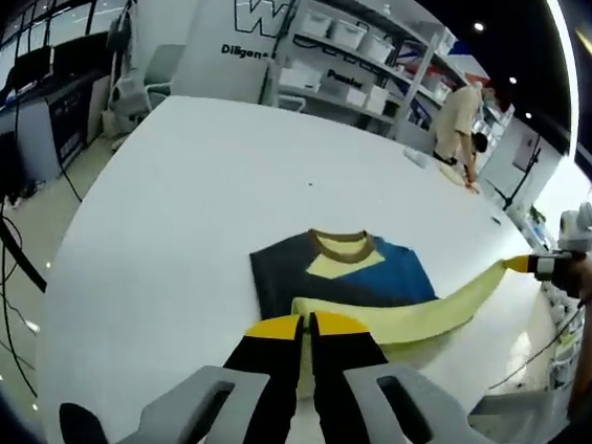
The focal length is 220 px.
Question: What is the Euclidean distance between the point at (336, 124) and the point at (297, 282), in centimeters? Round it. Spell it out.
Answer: Ninety centimetres.

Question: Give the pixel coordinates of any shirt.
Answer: (340, 276)

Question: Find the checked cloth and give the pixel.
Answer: Checked cloth not visible.

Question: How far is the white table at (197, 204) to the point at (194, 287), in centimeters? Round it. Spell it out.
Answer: Sixteen centimetres.

